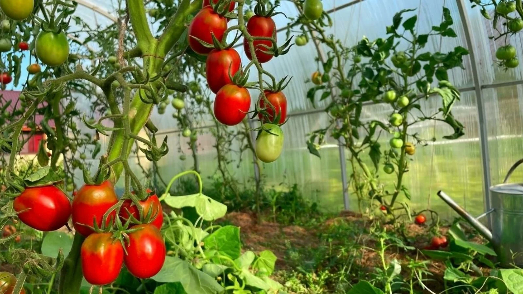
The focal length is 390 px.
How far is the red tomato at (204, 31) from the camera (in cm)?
46.4
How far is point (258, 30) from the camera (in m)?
0.513
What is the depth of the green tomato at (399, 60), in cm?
183.4
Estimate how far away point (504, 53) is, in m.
1.686
